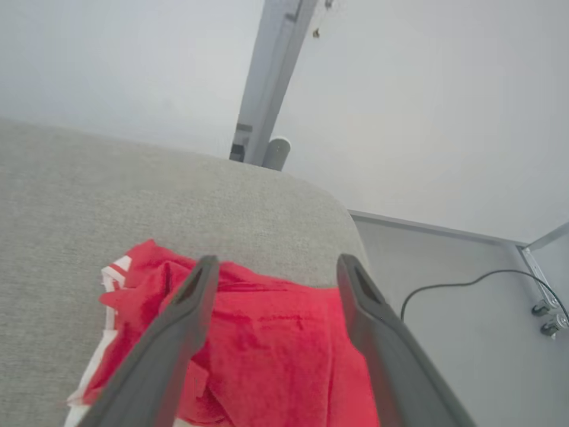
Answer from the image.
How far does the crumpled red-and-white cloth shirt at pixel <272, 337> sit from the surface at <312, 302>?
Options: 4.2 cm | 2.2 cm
4.2 cm
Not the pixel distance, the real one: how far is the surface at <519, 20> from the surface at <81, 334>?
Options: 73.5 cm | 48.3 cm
73.5 cm
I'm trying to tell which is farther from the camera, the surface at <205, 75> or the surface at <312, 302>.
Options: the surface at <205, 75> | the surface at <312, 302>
the surface at <205, 75>
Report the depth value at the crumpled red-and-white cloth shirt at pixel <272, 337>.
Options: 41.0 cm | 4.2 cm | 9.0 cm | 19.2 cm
19.2 cm
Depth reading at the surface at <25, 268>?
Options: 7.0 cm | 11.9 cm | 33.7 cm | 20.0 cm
20.0 cm
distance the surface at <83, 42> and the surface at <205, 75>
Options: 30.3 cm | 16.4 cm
16.4 cm
